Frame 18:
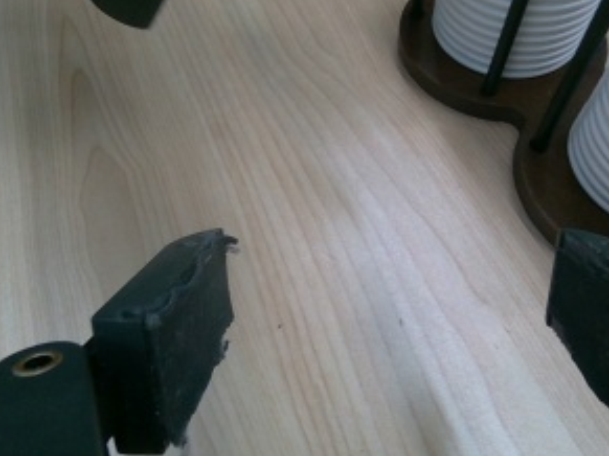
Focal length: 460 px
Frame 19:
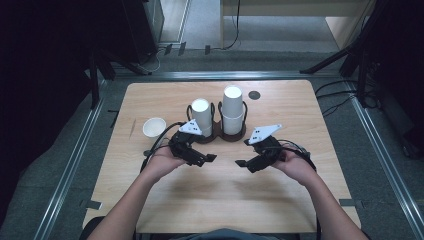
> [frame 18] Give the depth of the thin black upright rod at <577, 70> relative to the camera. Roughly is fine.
It's 15 cm away.
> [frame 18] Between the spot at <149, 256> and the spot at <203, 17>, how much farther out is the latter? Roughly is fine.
The spot at <203, 17> sits 7 cm further back.
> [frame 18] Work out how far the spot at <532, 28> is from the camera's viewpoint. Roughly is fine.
It's roughly 19 cm from the lens.
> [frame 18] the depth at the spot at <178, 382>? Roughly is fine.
Roughly 7 cm from the viewpoint.
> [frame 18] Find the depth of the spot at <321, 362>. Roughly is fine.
About 17 cm.
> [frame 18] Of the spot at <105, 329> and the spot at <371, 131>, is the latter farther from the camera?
yes
